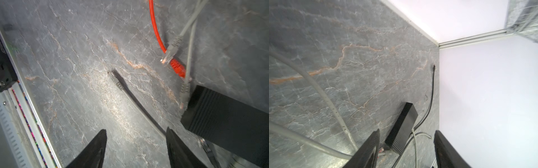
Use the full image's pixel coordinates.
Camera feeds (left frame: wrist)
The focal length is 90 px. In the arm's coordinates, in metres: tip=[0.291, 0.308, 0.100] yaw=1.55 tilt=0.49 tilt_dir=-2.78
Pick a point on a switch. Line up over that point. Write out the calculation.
Switch: pixel (225, 119)
Going straight down, the gripper lands at: (143, 108)
Error right in the picture ≈ 0.119 m
Error up in the picture ≈ -0.003 m
Picture right, in the arm's axes = (cos(yaw), sin(yaw)) = (cos(1.55), sin(1.55)) = (0.021, 1.000)
Picture up, in the arm's axes = (-sin(yaw), cos(yaw)) = (-1.000, 0.021)
Move = error right × picture right + error up × picture up = 0.119 × (0.021, 1.000) + (-0.003) × (-1.000, 0.021) = (0.005, 0.119) m
Target = tip + move = (0.291, 0.308) + (0.005, 0.119) = (0.296, 0.427) m
Distance to move = √(0.005² + 0.119²) = 0.119 m
Lined up already (within 0.02 m)? 0.119 ≥ 0.02, so no
